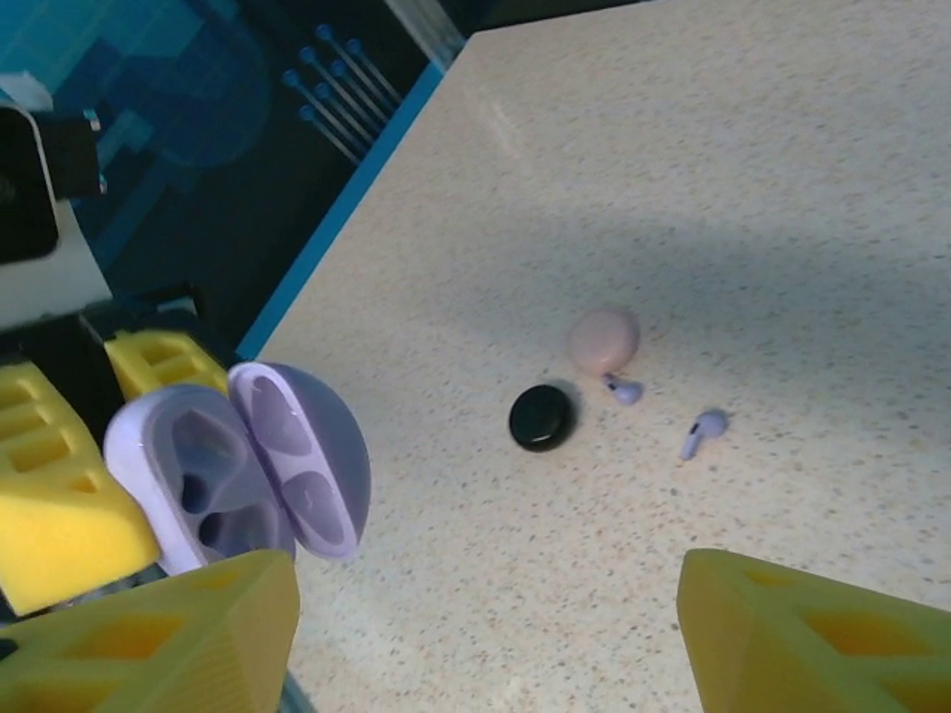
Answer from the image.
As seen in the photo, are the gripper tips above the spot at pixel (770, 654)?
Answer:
Yes.
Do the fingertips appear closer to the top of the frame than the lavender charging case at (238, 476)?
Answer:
No.
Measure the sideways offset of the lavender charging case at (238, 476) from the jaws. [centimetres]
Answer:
Probably 5.1 cm to the left.
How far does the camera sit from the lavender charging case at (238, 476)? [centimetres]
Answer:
The lavender charging case at (238, 476) sits about 11.9 cm away.
